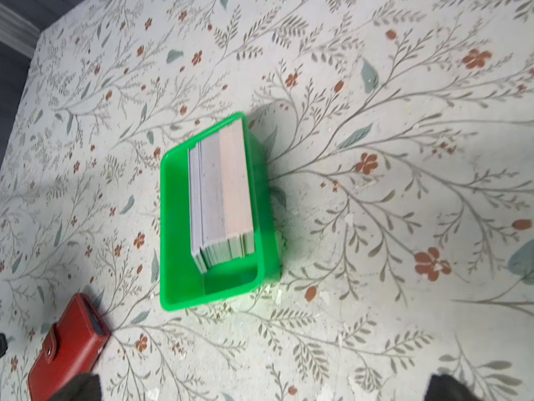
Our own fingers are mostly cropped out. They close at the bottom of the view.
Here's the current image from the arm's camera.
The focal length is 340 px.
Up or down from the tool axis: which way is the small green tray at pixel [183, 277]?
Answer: You'd move down.
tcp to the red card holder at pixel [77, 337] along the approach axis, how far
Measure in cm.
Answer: About 18.1 cm along the axis.
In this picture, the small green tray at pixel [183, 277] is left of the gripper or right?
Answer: Left for the small green tray at pixel [183, 277].
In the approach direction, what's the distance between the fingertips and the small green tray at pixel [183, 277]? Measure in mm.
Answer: About 154 mm.
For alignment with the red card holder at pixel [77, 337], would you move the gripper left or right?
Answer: Easy: left.
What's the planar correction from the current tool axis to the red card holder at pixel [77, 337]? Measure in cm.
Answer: The gripper should go 18.4 cm left and 17.7 cm down.
